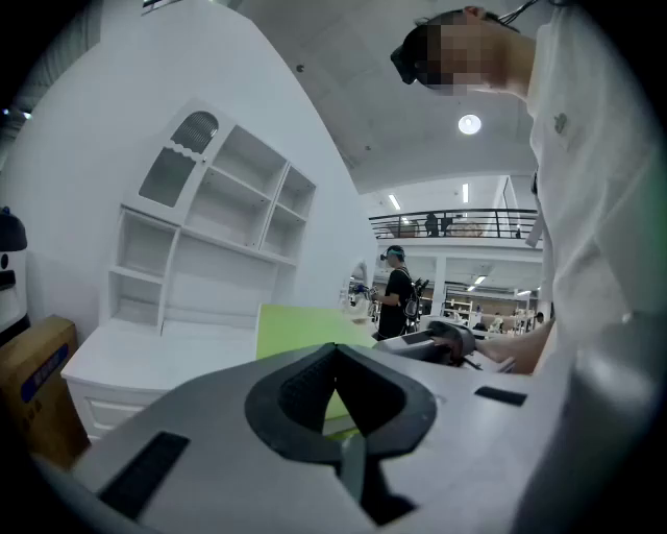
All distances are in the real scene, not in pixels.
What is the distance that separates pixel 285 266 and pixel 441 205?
531.0 cm

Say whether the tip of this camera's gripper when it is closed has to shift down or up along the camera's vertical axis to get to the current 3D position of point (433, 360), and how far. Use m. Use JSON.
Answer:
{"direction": "down", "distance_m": 0.059}

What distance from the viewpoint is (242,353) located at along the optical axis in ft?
2.103

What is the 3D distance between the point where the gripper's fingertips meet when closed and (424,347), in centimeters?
10.9

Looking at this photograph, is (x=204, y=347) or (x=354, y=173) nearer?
(x=204, y=347)

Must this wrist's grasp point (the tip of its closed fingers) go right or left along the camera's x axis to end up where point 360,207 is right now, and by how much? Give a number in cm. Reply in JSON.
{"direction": "right", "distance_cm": 36.8}

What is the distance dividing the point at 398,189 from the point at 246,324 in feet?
18.277

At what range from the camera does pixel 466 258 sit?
128.49 inches

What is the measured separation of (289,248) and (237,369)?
113.1 centimetres

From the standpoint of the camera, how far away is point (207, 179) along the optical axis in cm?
67.6

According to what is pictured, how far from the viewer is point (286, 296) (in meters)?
1.071

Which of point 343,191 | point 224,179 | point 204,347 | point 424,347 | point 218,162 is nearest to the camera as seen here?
point 424,347

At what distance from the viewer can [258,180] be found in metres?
1.004

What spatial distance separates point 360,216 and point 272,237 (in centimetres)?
142.9

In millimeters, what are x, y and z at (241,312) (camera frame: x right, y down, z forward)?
(-646, 317, 983)

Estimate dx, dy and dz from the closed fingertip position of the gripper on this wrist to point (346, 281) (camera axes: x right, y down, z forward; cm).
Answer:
(14.7, 12.3, 183.9)

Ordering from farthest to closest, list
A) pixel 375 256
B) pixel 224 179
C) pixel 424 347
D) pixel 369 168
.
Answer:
1. pixel 369 168
2. pixel 375 256
3. pixel 224 179
4. pixel 424 347

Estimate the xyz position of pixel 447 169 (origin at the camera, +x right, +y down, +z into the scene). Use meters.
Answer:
(3.327, -2.864, 3.587)

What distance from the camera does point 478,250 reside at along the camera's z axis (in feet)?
10.272

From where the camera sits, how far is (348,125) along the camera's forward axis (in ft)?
11.432

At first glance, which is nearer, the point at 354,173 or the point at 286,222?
the point at 286,222

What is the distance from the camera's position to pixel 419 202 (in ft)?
15.368

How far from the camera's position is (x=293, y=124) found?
3.735 ft

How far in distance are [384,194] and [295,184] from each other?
488.3 centimetres

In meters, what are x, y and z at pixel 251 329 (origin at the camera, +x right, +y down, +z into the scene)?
(-0.586, 0.442, 1.004)

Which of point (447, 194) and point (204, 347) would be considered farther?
point (447, 194)

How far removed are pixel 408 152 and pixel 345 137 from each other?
1932 millimetres
